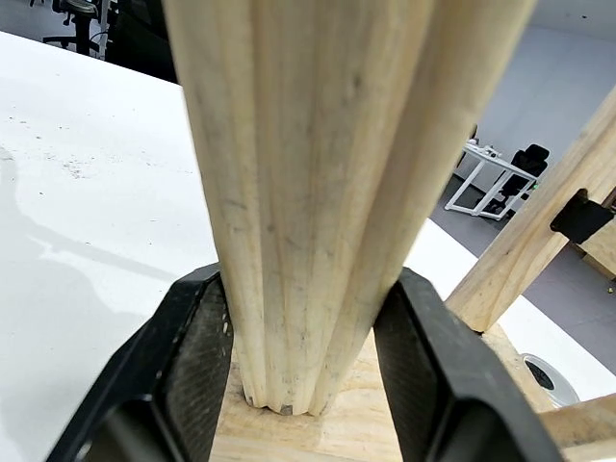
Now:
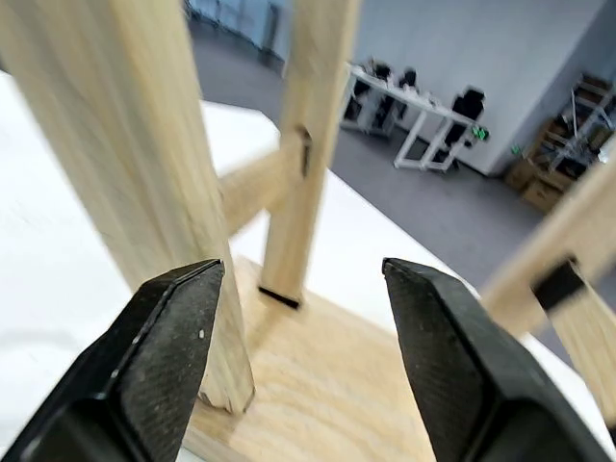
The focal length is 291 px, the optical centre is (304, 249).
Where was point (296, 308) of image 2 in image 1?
hidden
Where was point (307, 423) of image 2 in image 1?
hidden
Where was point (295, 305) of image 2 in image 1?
hidden
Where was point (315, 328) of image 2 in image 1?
hidden
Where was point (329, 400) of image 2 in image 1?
hidden
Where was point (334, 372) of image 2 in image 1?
hidden
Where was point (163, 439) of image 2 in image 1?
on the gripper
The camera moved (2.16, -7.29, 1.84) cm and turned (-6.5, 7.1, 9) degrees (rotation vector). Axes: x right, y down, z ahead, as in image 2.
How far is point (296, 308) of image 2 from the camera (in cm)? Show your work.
Same point in image 1: hidden, so can't triangulate
Depth by eye ≈ 25.6 cm
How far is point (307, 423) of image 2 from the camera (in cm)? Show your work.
Same point in image 1: hidden, so can't triangulate
Depth by eye ≈ 17.8 cm
